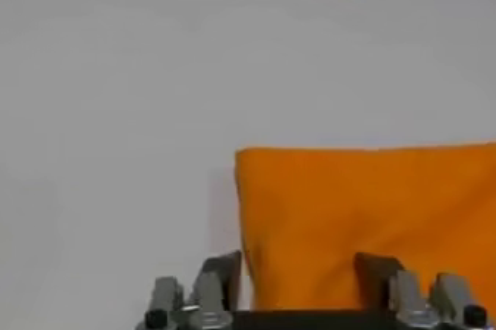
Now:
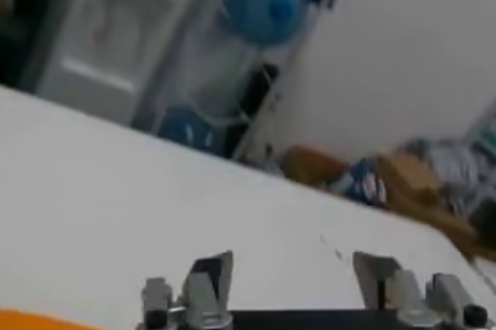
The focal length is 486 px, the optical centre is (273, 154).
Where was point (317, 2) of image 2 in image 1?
out of view
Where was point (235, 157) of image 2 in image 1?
hidden
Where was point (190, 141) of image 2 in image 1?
hidden
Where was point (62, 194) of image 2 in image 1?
[433, 30]
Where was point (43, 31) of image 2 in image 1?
out of view
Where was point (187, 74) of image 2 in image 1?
out of view
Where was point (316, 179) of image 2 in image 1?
out of view
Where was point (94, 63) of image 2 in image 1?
out of view
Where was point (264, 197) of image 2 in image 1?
out of view
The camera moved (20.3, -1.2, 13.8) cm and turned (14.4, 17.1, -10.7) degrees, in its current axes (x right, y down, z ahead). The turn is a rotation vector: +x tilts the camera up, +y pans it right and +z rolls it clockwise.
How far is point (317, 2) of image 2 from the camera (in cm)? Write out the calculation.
Match in image 1: out of view, so can't triangulate
Depth ≈ 160.4 cm
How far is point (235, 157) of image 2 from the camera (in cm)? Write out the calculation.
Match in image 1: hidden, so can't triangulate
Depth ≈ 183.4 cm
